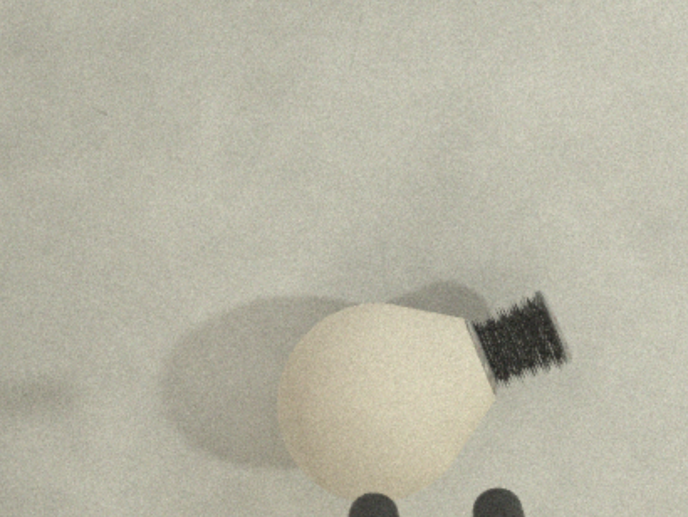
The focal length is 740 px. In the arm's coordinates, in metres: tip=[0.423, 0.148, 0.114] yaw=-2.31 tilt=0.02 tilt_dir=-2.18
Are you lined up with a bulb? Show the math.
Bulb: pixel (403, 390)
Spot straight below the gripper: (426, 400)
Offset right in the image ≈ -0.006 m
Offset up in the image ≈ 0.004 m
Image right, in the arm's axes = (cos(yaw), sin(yaw)) = (cos(-2.31), sin(-2.31)) = (-0.674, -0.739)
Image up, in the arm's axes = (-sin(yaw), cos(yaw)) = (0.739, -0.674)
Move = offset right · image right + offset up · image up = -0.006 · (-0.674, -0.739) + 0.004 · (0.739, -0.674) = (0.007, 0.002) m
Goal = tip + move = (0.423, 0.148) + (0.007, 0.002) = (0.430, 0.150) m
Distance to move = √(0.007² + 0.002²) = 0.007 m
Lined up (within 0.02 m)? 0.007 < 0.02, so yes
